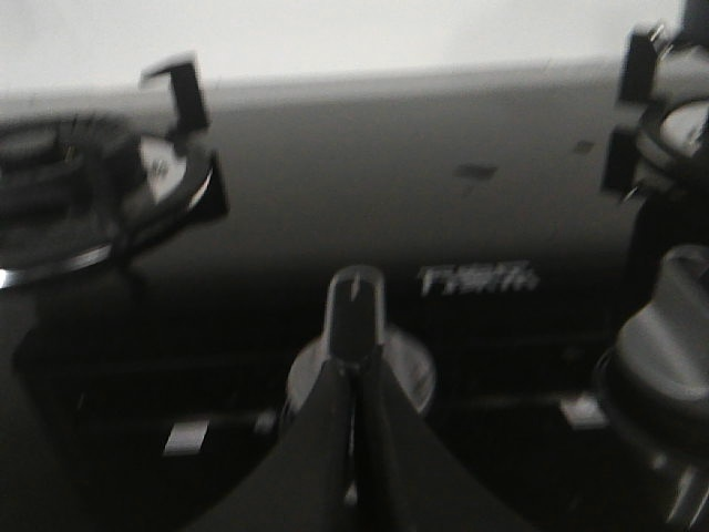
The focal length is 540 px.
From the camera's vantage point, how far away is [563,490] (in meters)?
0.147

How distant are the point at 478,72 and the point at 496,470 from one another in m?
0.414

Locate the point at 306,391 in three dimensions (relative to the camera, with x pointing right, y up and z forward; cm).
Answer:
(-1.5, -4.4, 16.4)

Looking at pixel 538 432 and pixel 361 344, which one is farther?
pixel 538 432

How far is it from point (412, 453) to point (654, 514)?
10.0cm

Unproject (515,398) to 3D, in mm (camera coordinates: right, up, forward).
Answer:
(51, -49, 174)

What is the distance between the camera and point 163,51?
0.504 metres

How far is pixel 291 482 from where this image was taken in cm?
6.9

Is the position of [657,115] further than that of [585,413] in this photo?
Yes

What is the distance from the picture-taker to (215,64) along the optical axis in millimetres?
513

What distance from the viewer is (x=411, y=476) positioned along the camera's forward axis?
0.072 meters

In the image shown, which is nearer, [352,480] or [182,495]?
[352,480]

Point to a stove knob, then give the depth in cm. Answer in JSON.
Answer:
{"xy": [357, 316], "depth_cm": 12.5}

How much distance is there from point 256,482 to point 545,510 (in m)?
0.103

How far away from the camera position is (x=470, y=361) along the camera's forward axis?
0.620ft

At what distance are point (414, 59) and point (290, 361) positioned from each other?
15.91 inches

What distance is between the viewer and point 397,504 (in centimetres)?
6.5

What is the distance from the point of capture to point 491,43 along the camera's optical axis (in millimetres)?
519
